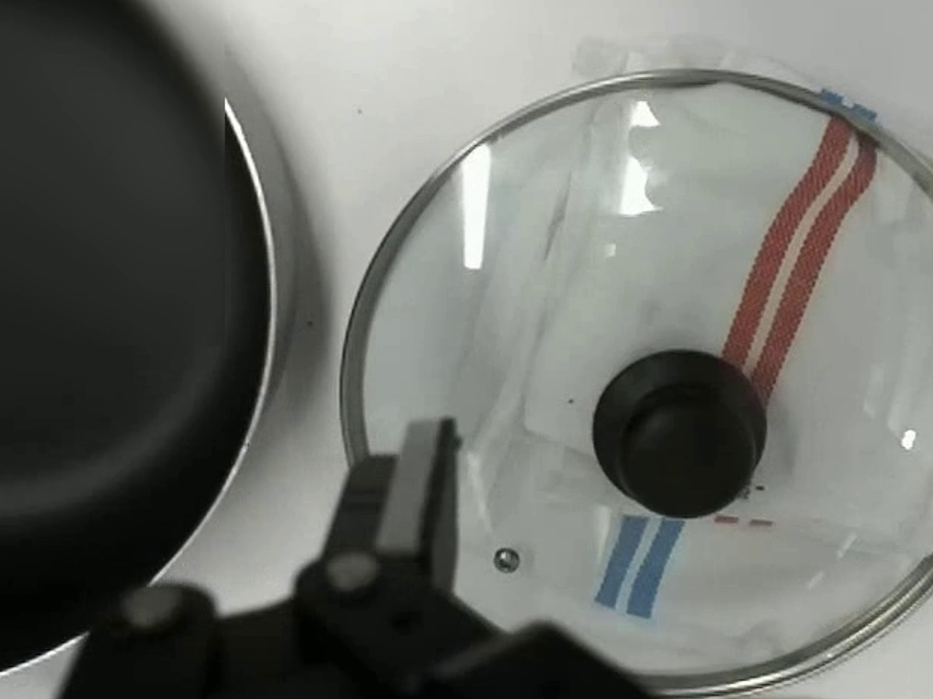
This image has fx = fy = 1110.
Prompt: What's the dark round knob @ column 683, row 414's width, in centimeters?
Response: 6.0 centimeters.

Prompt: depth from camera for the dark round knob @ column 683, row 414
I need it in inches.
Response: 15.1 inches.

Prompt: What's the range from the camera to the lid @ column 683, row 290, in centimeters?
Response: 40.9 centimeters.

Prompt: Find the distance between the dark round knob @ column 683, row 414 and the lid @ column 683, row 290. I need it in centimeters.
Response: 5.1 centimeters.

